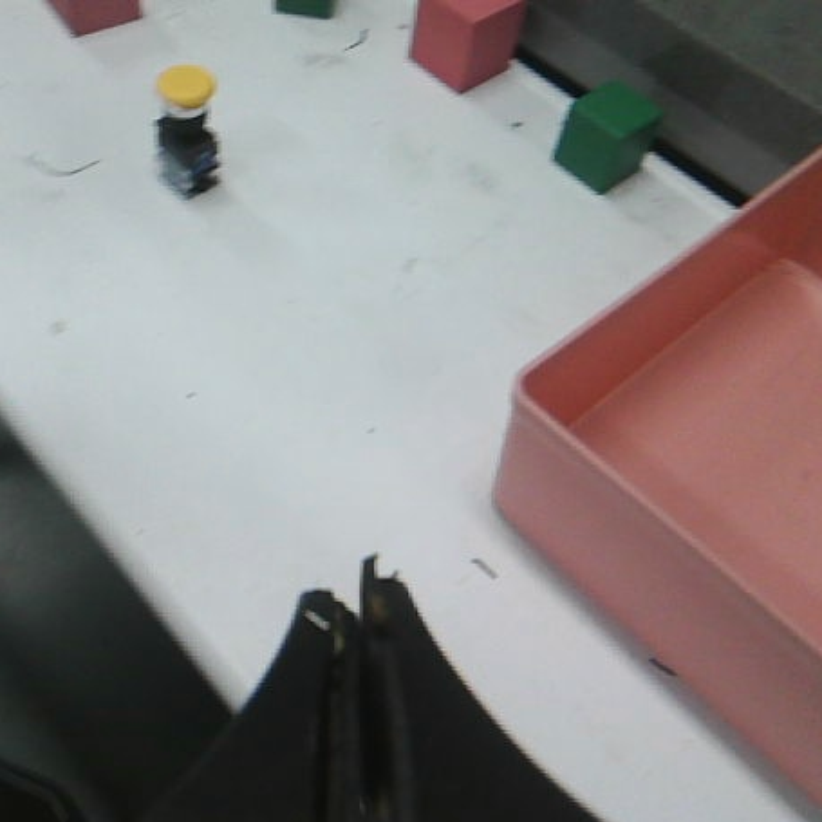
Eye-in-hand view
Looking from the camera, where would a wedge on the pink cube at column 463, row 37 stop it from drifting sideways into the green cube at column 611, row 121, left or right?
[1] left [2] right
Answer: [2]
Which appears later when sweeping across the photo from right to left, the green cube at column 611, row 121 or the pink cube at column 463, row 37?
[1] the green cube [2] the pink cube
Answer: [2]
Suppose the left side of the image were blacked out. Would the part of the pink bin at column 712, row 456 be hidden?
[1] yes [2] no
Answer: [2]
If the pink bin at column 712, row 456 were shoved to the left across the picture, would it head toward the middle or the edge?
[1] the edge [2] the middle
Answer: [2]
